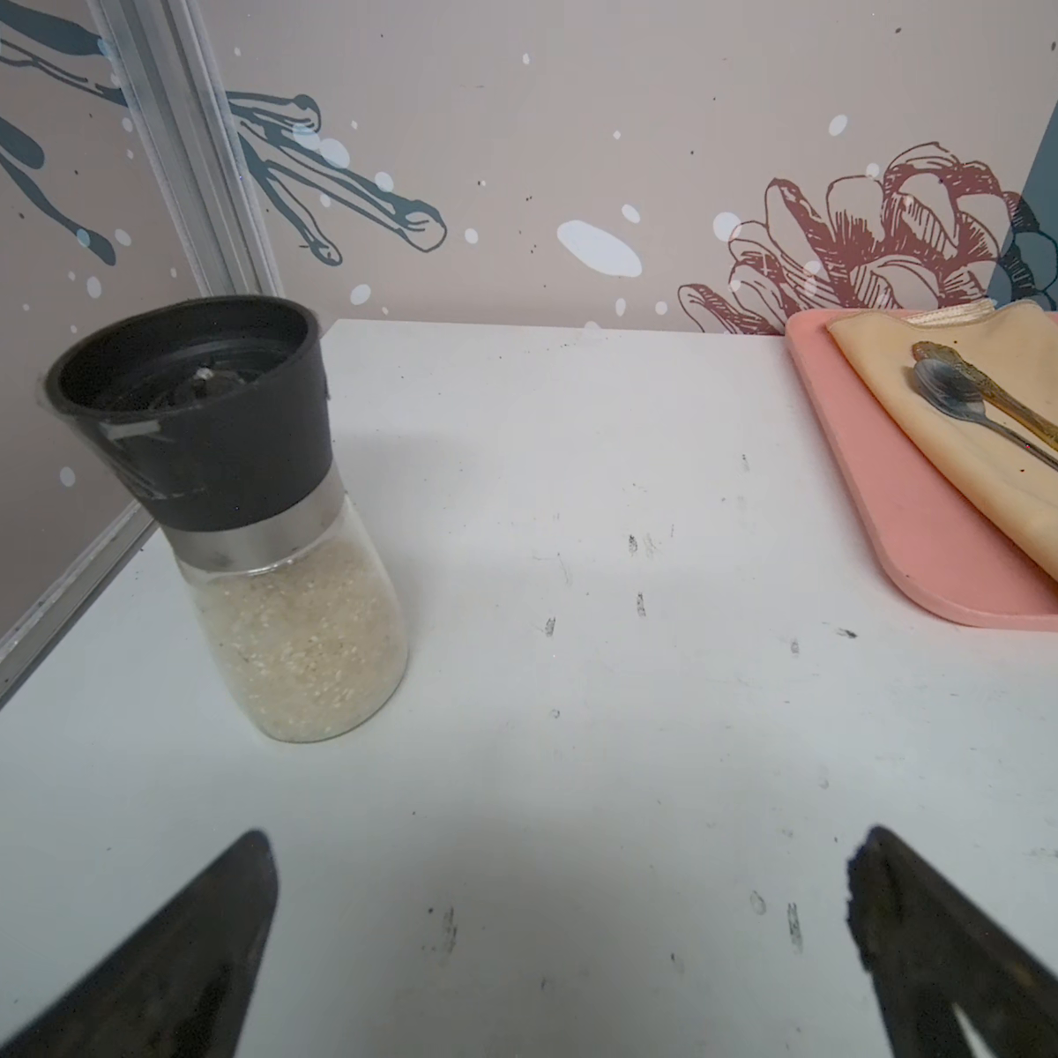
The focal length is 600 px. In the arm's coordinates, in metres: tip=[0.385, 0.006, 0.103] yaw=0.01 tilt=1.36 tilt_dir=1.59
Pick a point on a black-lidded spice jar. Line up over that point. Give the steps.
Black-lidded spice jar: pixel (249, 513)
Spot straight below the gripper: (564, 1023)
Offset right in the picture ≈ -0.082 m
Offset up in the picture ≈ 0.079 m
Picture right, in the arm's axes = (cos(yaw), sin(yaw)) = (cos(0.01), sin(0.01)) = (1.000, 0.010)
Picture up, in the arm's axes = (-sin(yaw), cos(yaw)) = (-0.010, 1.000)
Move = offset right × picture right + offset up × picture up = -0.082 × (1.000, 0.010) + 0.079 × (-0.010, 1.000) = (-0.083, 0.078) m
Target = tip + move = (0.385, 0.006) + (-0.083, 0.078) = (0.302, 0.084) m
Distance to move = √((-0.083)² + 0.078²) = 0.114 m
Lined up before the move (within 0.02 m)? 0.114 ≥ 0.02, so no
